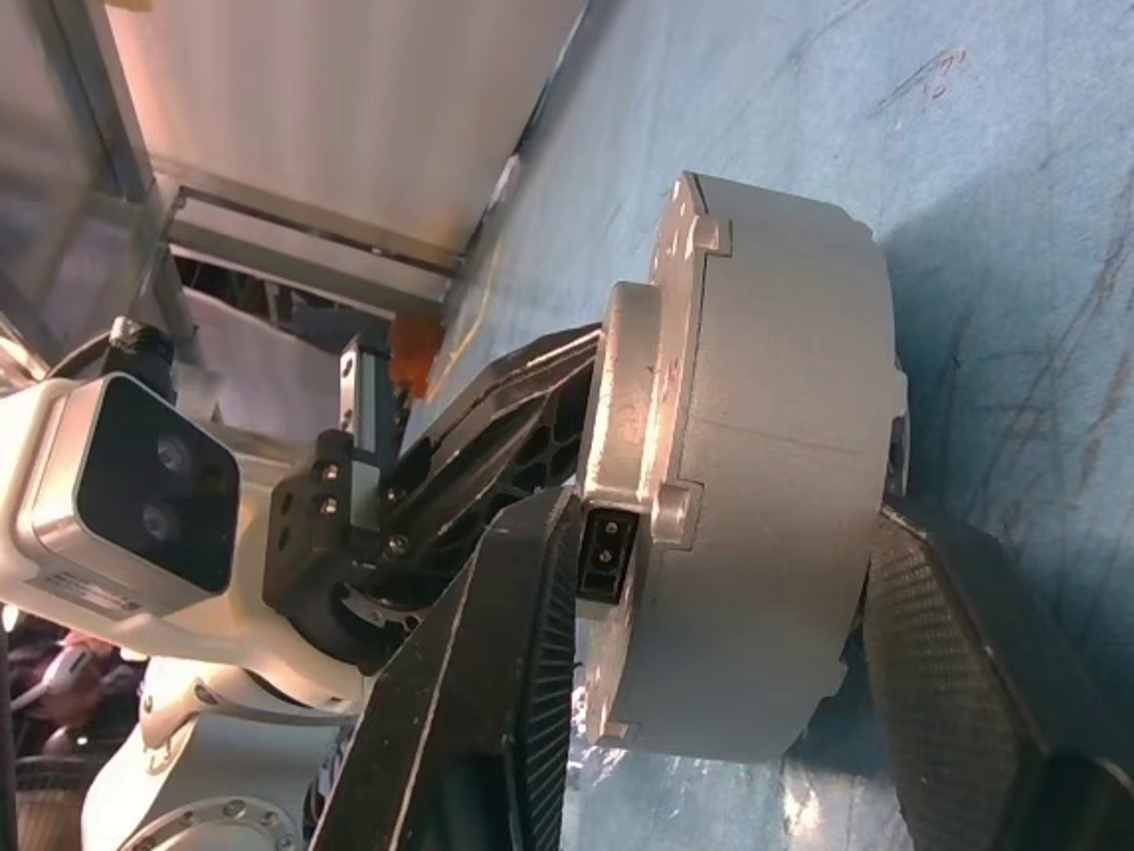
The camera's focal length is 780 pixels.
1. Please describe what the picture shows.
A grey, roughly cylindrical metal device sits between black gripper fingers above a scuffed blue surface, with a white robotic arm carrying a camera and another black gripper visible to the left.
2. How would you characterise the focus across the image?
The central area is reasonably sharp, while parts of the background are blurred.
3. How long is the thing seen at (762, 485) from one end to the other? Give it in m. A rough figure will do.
0.09 metres
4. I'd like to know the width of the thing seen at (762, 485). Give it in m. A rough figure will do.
0.04 metres
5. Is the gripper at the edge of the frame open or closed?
Partly open, around an object.
